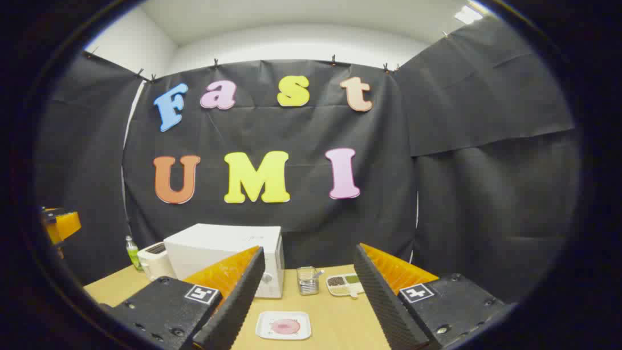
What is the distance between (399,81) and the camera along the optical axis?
104.8 cm

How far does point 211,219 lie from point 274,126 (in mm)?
678

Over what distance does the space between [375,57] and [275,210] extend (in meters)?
1.522

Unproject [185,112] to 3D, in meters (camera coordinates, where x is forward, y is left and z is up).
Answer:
(0.865, 0.764, 0.444)

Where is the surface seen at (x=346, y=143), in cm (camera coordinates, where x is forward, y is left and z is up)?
(97.7, -19.8, 19.2)

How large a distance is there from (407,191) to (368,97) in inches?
27.61

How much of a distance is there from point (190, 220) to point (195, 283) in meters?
0.985

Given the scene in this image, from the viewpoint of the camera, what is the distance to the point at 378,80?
3.536ft

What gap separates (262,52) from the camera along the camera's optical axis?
1.065 m

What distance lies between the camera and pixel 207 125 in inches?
35.84

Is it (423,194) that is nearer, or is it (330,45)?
(423,194)

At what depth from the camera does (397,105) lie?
3.382 feet

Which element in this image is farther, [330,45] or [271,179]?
[330,45]

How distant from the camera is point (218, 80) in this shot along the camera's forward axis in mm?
941

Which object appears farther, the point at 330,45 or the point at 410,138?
the point at 330,45

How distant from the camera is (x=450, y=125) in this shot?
0.675m

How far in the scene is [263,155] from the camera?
94.6 centimetres
